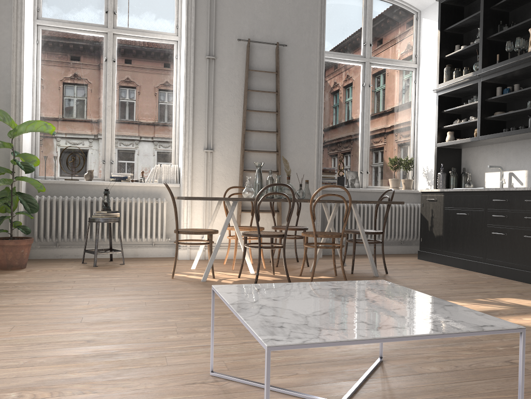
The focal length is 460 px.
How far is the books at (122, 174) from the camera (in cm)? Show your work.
Opposite edges: (110, 174), (133, 174)
True size ≈ 28.6 cm
Size in the image = 133 - 110 = 23 px
Distance from the camera = focal length * true size / size in the image = 460 * 28.6 / 23 = 572.0 cm
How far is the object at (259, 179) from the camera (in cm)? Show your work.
Opposite edges: (256, 162), (256, 196)
True size ≈ 37.3 cm
Size in the image = 196 - 162 = 34 px
Distance from the camera = focal length * true size / size in the image = 460 * 37.3 / 34 = 504.6 cm
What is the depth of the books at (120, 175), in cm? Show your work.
Opposite edges: (110, 175), (131, 175)
True size ≈ 25.4 cm
Size in the image = 131 - 110 = 21 px
Distance from the camera = focal length * true size / size in the image = 460 * 25.4 / 21 = 556.4 cm
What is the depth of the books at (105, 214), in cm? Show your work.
Opposite edges: (94, 214), (119, 214)
True size ≈ 29.2 cm
Size in the image = 119 - 94 = 25 px
Distance from the camera = focal length * true size / size in the image = 460 * 29.2 / 25 = 537.3 cm
